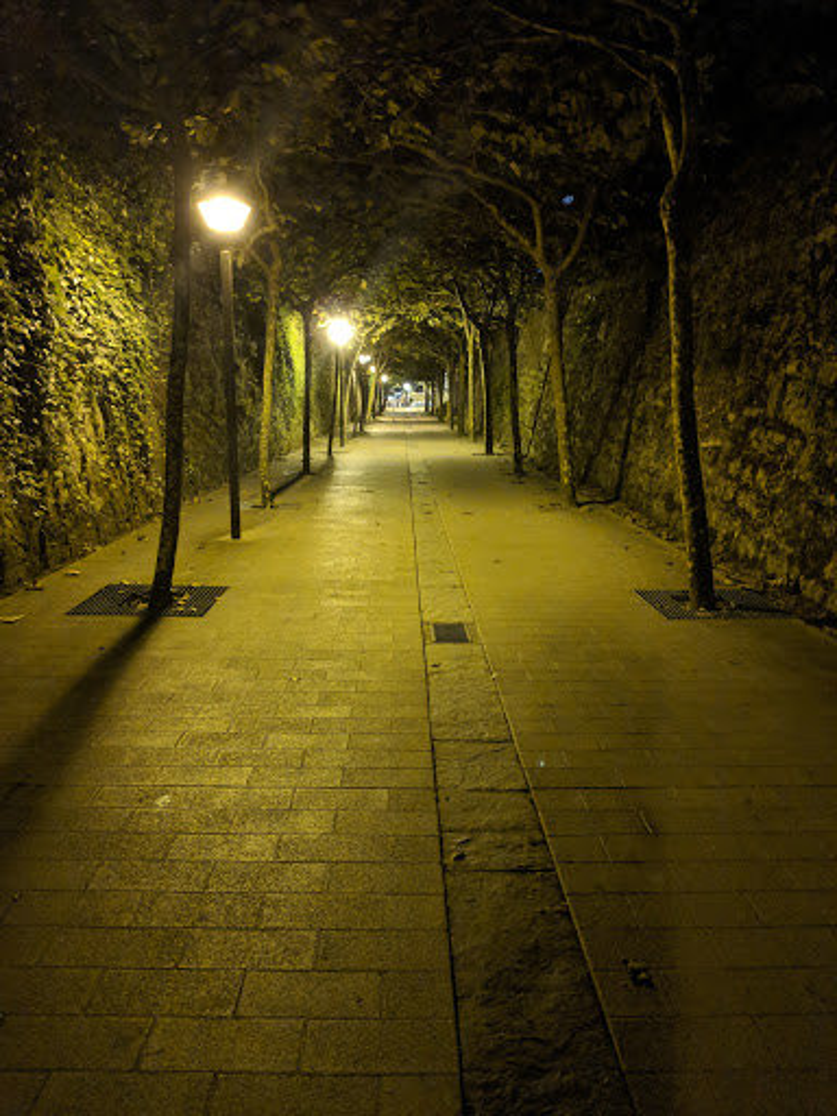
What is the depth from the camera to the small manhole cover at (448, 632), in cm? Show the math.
Opposite edges: (432, 633), (467, 632)
Physical size parallel to the image plane ≈ 28.4 cm
Size in the image = √((467 − 432)² + (633 − 632)²) = 35 px
Focal length ≈ 740 px
Distance = focal length × physical size ÷ size in the image = 740 × 28.4 ÷ 35 = 600.5 cm
